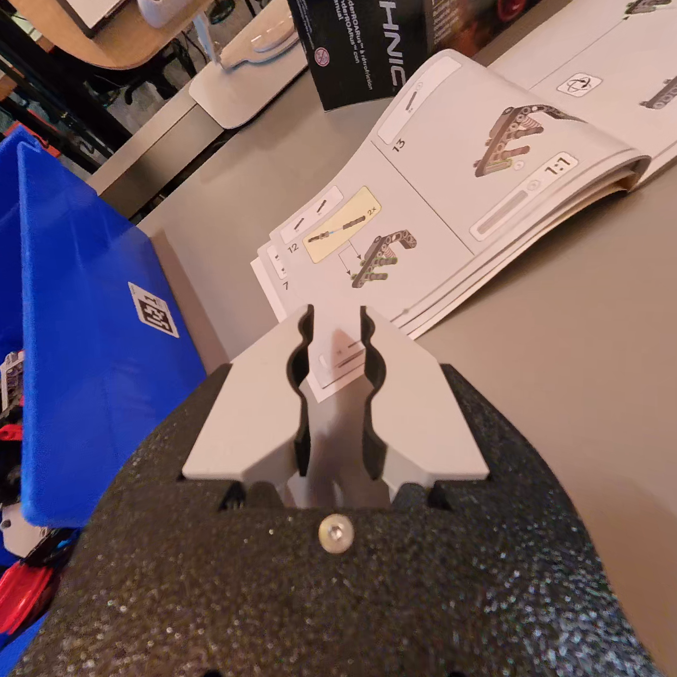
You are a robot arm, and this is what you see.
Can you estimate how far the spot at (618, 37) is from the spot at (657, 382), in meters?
roughly 0.201 meters

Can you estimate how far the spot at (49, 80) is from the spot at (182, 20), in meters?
roughly 0.472 meters

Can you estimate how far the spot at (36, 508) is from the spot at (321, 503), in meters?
roughly 0.108 meters

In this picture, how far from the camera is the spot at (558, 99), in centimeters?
Approximately 16.4 centimeters.

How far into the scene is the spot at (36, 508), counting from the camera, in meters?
Estimated at 0.072 meters.

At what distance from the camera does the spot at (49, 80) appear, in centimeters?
It's roughly 45.1 centimeters from the lens.

